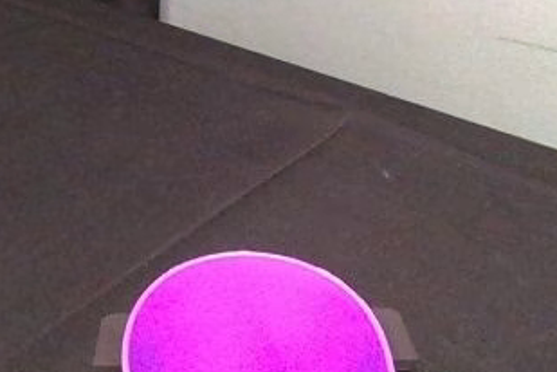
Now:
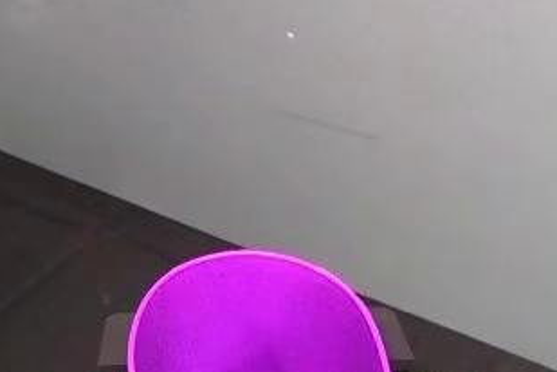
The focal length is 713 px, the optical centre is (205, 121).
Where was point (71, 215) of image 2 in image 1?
[321, 101]
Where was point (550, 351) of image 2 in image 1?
out of view
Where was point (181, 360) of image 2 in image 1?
moved
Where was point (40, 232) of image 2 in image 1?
[292, 112]
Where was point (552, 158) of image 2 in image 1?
out of view
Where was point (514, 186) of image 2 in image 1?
out of view
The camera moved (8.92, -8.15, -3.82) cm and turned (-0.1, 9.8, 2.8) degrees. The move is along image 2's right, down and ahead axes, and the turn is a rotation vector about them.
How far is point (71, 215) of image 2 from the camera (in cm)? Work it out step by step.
Same point in image 1: (321, 101)
Lens distortion: small
Without the rotation = (321, 101) rotated by (0.1, -9.8, -2.8) degrees = (197, 97)
Parallax in x = 197 - 71 = 126 px
Pixels from centre = 197 - 205 = -8 px
Depth = (focal length · move right - pixels from centre · move ahead) / parallax = (713 · 8.92 - (-8) · (-3.82)) / 126 = (6359.96 - 30.56) / 126 = 6329.4 / 126 = 50.2 cm
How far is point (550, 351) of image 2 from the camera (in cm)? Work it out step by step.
Same point in image 1: out of view, so can't triangulate
Estimated depth ≈ 71.3 cm
